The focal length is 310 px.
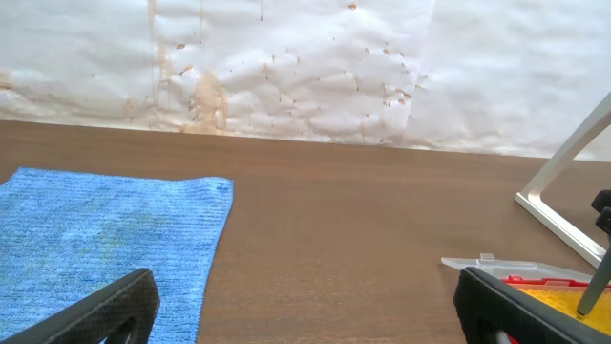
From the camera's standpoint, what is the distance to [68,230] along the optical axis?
34.1 cm

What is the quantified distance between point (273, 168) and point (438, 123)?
1.199ft

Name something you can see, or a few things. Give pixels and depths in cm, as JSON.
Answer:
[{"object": "tip box", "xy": [535, 284], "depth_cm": 33.6}]

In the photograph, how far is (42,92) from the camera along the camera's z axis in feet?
1.844

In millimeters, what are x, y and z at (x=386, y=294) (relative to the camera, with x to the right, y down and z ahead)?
(89, 124, 315)

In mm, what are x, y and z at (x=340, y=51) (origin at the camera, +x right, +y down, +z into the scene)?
(76, -221, 562)

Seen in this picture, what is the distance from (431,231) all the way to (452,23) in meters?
0.388

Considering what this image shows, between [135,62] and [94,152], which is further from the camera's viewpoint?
[135,62]

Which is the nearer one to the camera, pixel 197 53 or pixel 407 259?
pixel 407 259

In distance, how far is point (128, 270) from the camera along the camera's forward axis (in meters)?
0.303

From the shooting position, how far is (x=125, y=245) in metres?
0.332

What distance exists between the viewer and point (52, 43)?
529mm

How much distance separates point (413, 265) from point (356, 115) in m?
0.343

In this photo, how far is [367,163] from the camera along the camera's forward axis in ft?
1.875

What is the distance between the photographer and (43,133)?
54.4 centimetres

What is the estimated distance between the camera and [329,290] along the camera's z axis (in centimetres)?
31.2

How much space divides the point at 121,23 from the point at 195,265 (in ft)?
1.479

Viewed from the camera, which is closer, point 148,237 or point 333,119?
point 148,237
